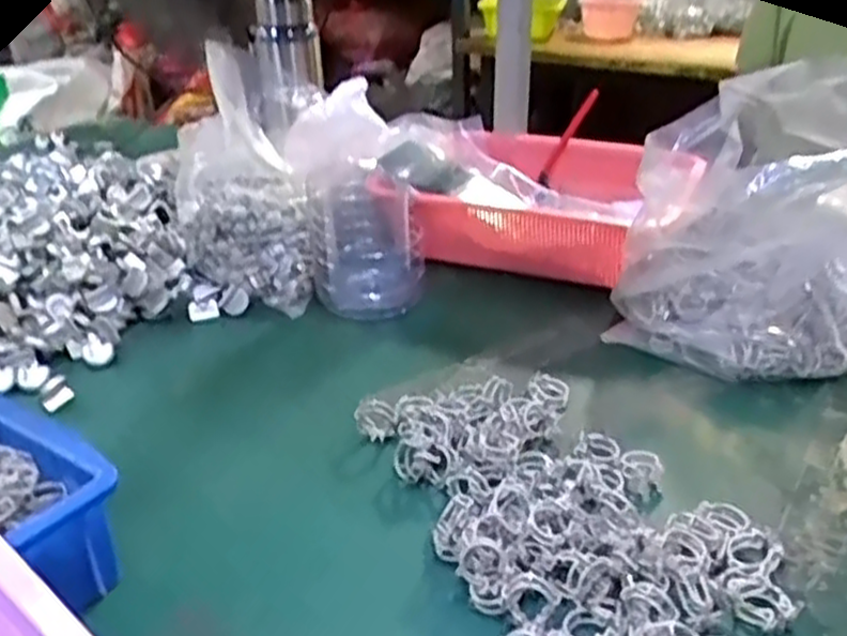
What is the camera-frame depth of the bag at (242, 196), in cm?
76.8
